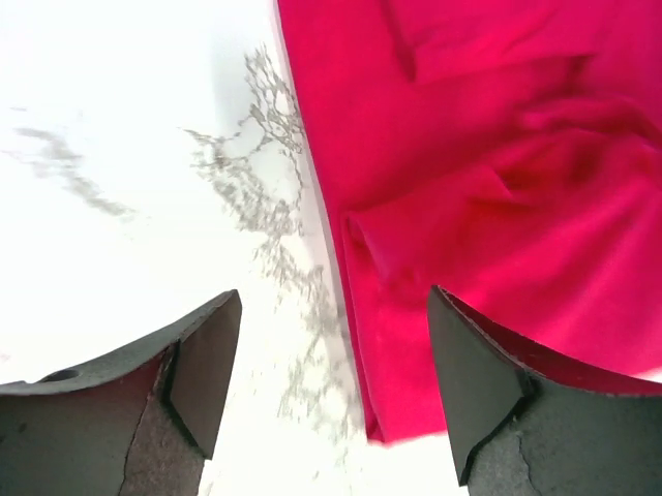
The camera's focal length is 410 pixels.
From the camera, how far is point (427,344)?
23.1 cm
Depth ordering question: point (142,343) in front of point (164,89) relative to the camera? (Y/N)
Y
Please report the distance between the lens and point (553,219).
23.3 cm
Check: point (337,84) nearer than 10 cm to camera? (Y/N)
N
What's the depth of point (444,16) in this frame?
18.3 cm
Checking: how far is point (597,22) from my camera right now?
19.9 cm
